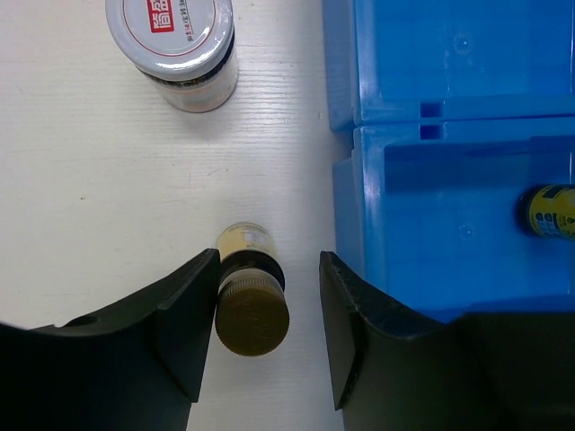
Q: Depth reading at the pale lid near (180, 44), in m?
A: 0.173 m.
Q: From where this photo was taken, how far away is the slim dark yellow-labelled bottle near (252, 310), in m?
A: 0.125 m.
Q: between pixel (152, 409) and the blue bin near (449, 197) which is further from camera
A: The blue bin near (449, 197).
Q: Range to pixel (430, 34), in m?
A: 0.277 m.
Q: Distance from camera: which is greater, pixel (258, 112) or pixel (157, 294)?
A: Pixel (258, 112).
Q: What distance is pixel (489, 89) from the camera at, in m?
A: 0.285 m.
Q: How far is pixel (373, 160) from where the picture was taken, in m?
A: 0.170 m.
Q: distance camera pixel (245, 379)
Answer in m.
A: 0.292 m.
